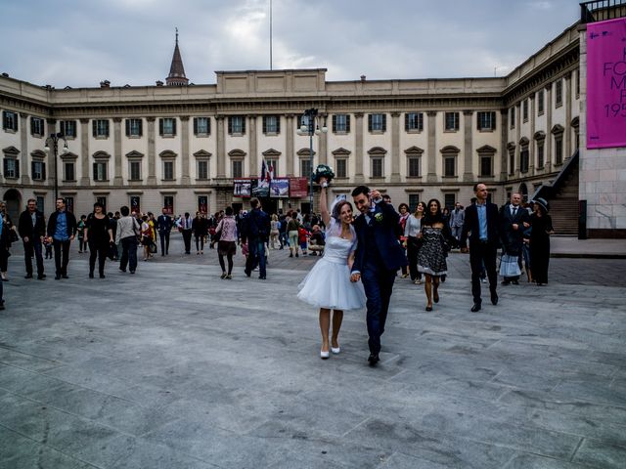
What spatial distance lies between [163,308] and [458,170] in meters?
41.5

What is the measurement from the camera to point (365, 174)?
47562mm

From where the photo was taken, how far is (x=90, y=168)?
49500mm

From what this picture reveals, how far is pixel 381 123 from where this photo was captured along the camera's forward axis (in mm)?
47344

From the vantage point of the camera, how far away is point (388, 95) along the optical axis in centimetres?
4647

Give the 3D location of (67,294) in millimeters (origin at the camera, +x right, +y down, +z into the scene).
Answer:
(-4448, 1092, 9859)

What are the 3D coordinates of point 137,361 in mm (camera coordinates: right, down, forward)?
(-1734, 1251, 5363)

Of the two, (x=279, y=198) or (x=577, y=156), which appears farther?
(x=279, y=198)

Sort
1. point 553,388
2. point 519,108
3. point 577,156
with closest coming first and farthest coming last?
point 553,388
point 577,156
point 519,108

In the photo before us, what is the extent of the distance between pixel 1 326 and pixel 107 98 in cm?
4680

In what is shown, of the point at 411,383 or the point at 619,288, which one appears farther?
the point at 619,288

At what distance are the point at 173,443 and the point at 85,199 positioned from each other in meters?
50.5

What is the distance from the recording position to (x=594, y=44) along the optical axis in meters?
23.0

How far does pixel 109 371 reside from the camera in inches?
197

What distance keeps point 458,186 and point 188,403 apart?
147 ft

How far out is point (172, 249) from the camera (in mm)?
23969

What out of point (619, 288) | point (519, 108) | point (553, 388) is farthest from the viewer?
point (519, 108)

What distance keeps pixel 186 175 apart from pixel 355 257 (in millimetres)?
44907

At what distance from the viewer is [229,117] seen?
48156 millimetres

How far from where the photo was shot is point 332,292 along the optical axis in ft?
17.6

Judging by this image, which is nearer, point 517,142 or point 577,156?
point 577,156

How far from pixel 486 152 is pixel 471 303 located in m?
40.0

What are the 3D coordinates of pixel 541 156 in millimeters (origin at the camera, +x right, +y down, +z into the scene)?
(16005, -5449, 38062)
